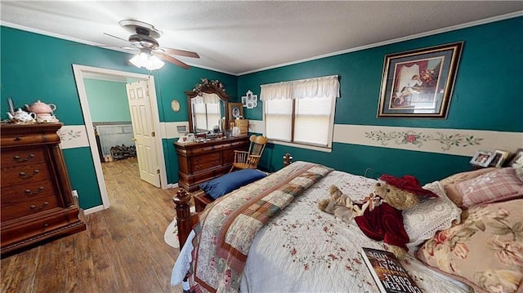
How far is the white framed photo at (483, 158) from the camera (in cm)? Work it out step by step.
Edges: (471, 158), (493, 158)
True size ≈ 22.3 cm
Size in the image = 493 - 471 = 22 px
Focal length ≈ 170 px
Depth = focal length × true size / size in the image = 170 × 22.3 / 22 = 172.3 cm
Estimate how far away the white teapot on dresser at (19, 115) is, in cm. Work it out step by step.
Edges: (6, 113), (35, 115)
True size ≈ 29.0 cm
Size in the image = √((35 - 6)² + (115 - 113)²) = 29 px
Depth = focal length × true size / size in the image = 170 × 29.0 / 29 = 170.0 cm
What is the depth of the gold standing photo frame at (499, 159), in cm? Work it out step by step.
Edges: (502, 150), (496, 167)
True size ≈ 18.1 cm
Size in the image = √((502 - 496)² + (167 - 150)²) = 18 px
Depth = focal length × true size / size in the image = 170 × 18.1 / 18 = 170.9 cm
